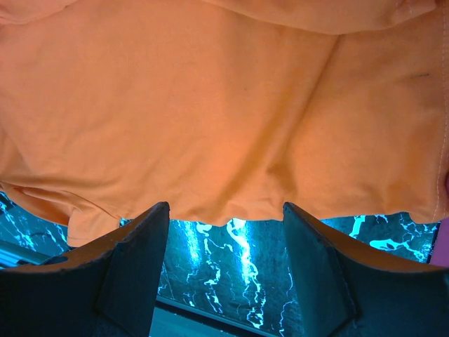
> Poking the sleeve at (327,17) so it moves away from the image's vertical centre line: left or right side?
Left
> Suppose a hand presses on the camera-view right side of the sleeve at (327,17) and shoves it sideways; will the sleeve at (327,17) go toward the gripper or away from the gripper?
Toward the gripper
